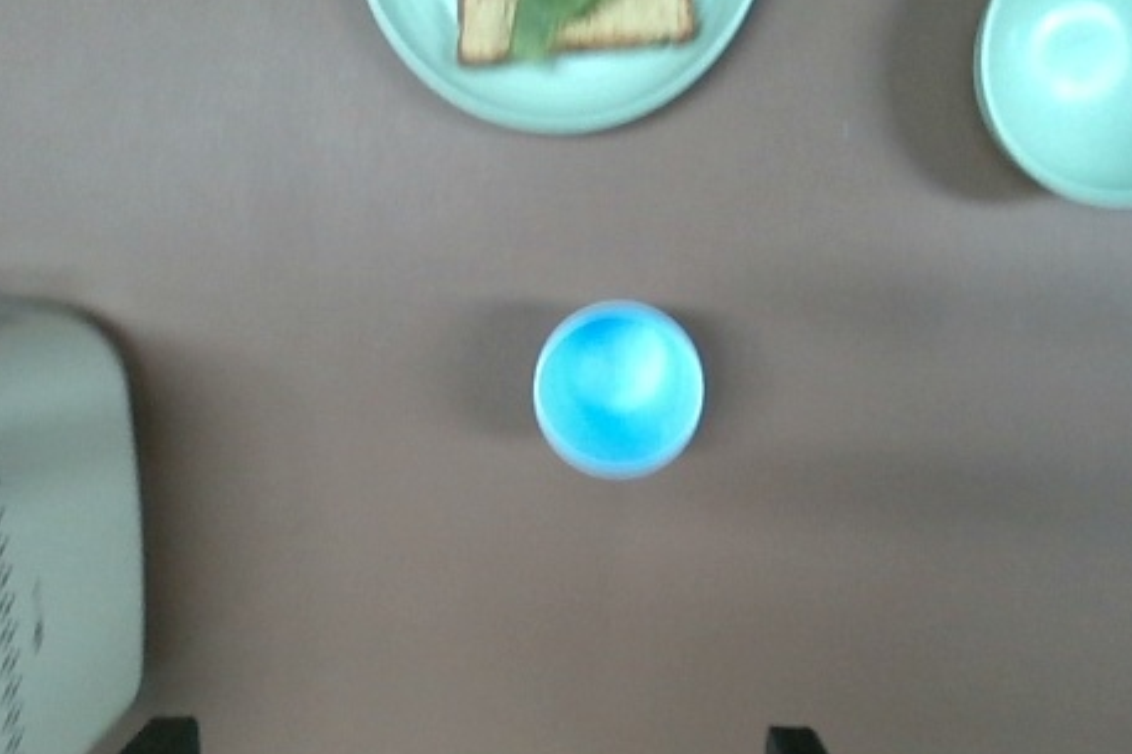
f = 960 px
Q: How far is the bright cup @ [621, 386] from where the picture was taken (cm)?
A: 51.0
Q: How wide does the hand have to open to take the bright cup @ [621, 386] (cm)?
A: 8.0
